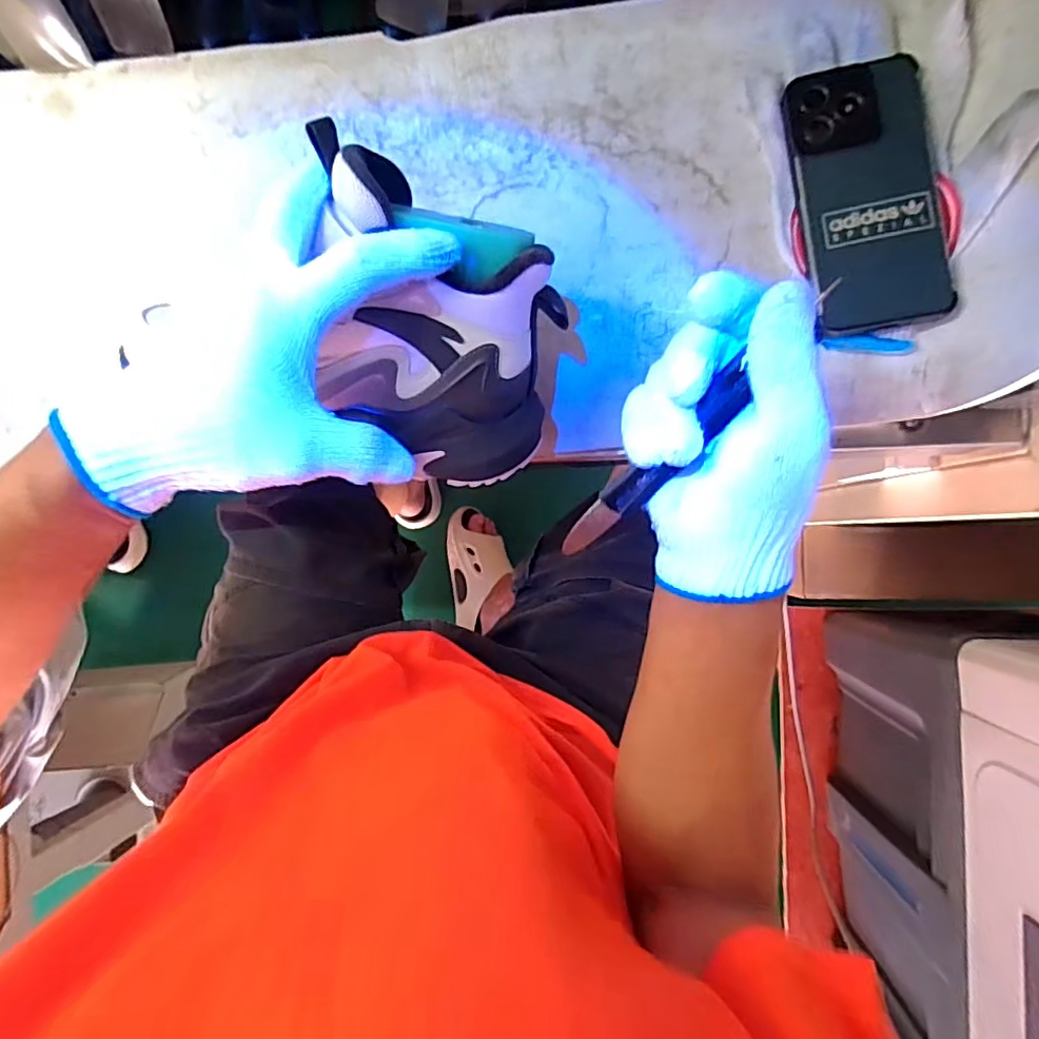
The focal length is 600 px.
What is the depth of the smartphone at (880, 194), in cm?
37.1
